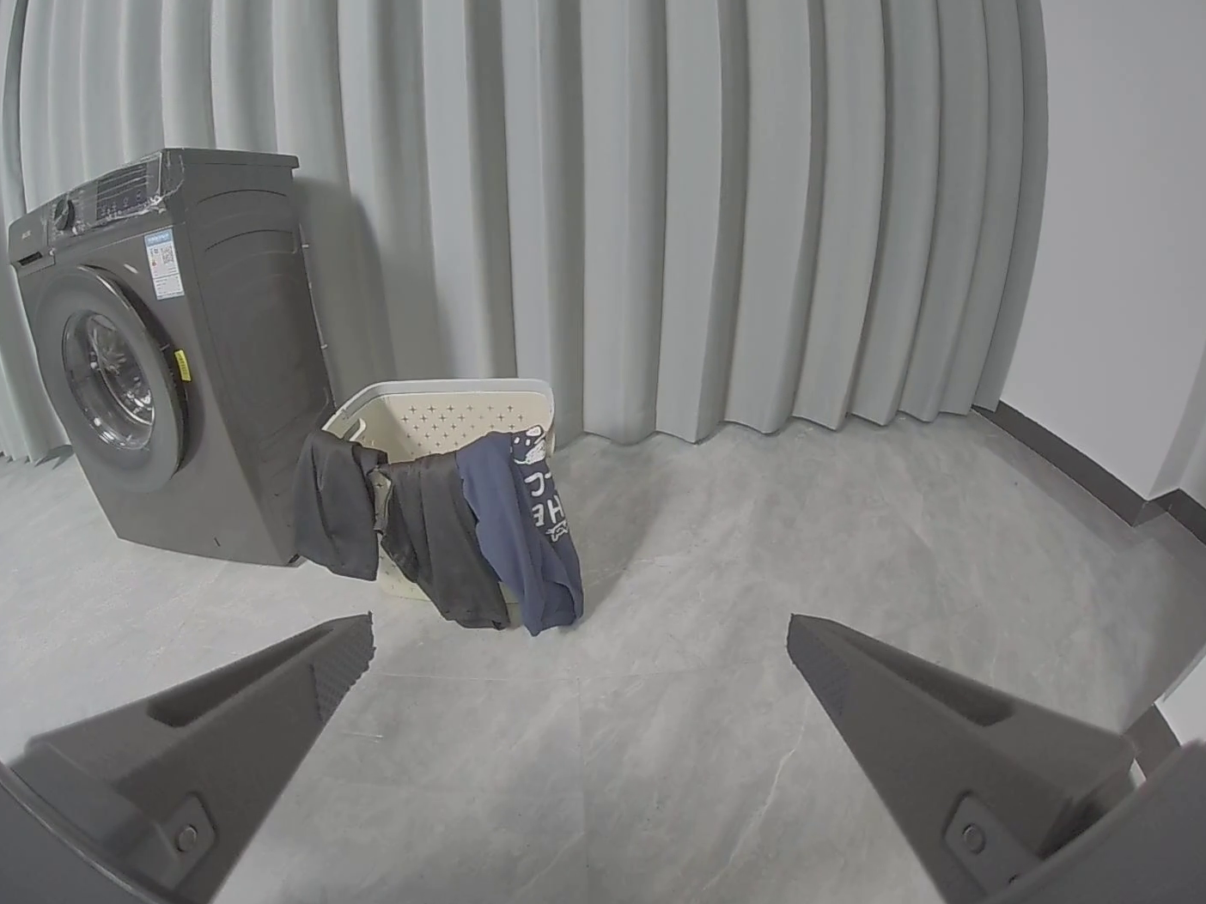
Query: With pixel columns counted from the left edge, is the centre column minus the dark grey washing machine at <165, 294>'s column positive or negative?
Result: positive
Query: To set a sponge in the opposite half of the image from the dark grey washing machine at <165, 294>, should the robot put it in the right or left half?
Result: right
